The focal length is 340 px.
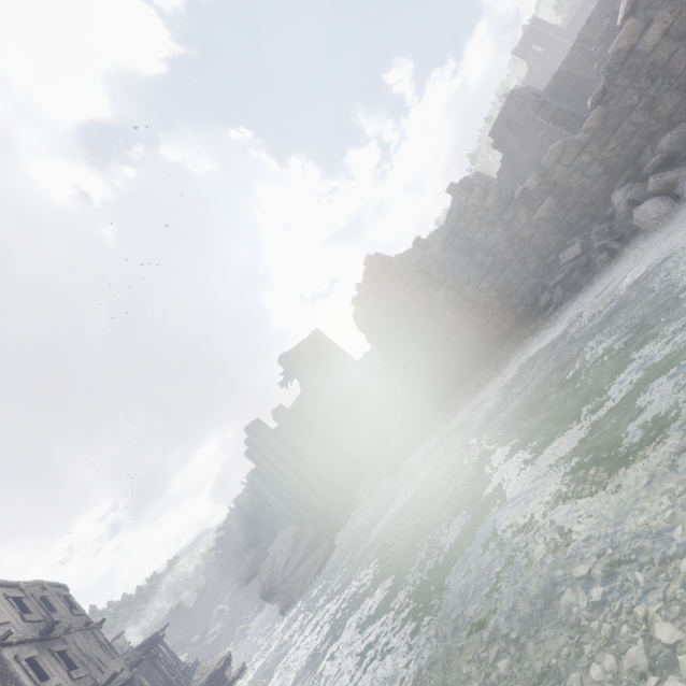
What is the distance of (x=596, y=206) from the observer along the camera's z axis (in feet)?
34.0

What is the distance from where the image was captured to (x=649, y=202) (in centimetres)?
813

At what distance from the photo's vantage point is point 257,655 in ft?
65.5

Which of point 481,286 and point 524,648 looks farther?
point 481,286

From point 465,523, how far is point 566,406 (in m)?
3.51

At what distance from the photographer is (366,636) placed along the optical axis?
27.9ft

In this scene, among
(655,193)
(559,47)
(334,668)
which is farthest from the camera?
(559,47)

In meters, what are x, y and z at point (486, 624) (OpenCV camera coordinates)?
(2.04, 4.00, 4.89)

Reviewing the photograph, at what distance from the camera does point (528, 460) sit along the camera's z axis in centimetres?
740

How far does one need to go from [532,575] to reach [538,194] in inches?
427

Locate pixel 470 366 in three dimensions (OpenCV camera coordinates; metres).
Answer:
(6.01, 1.10, 16.22)

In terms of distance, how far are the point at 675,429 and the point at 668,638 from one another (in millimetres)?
2543

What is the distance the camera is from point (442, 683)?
4876 millimetres

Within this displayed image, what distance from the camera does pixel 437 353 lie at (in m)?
17.0

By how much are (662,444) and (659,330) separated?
268 centimetres

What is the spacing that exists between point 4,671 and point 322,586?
12267 millimetres

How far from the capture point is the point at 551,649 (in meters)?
3.73

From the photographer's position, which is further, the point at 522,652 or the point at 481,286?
the point at 481,286

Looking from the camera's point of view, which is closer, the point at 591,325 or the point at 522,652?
the point at 522,652

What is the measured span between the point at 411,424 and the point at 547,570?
15.2 meters

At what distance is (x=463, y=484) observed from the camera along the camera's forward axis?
987cm

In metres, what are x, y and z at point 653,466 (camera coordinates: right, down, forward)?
(3.85, 1.53, 4.26)

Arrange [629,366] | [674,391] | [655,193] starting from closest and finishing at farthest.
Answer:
[674,391] → [629,366] → [655,193]
